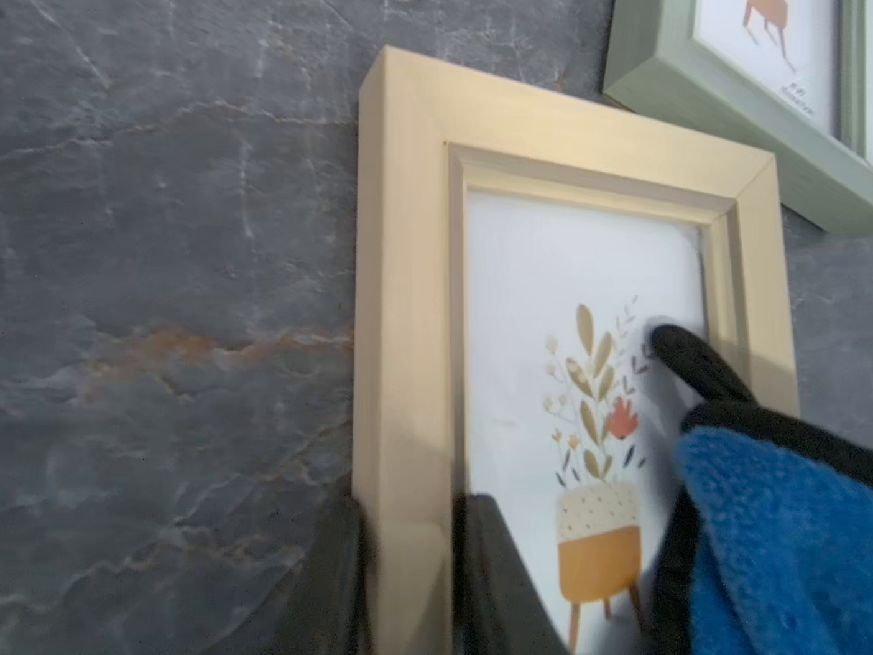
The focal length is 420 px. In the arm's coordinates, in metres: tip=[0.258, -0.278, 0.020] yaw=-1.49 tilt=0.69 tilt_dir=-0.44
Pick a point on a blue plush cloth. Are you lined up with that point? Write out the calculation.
Blue plush cloth: pixel (826, 576)
Where the gripper would land if it went straight down: (396, 521)
Gap right in the picture ≈ 0.080 m
Gap up in the picture ≈ -0.007 m
Picture right, in the arm's axes = (cos(yaw), sin(yaw)) = (cos(-1.49), sin(-1.49)) = (0.081, -0.997)
Picture up, in the arm's axes = (-sin(yaw), cos(yaw)) = (0.997, 0.081)
Move = gap right * picture right + gap up * picture up = 0.080 * (0.081, -0.997) + (-0.007) * (0.997, 0.081) = (0.000, -0.080) m
Target = tip + move = (0.258, -0.278) + (0.000, -0.080) = (0.258, -0.358) m
Length of the move = sqrt(0.000^2 + (-0.080)^2) = 0.080 m
Lined up (within 0.02 m)? 0.080 >= 0.02, so no
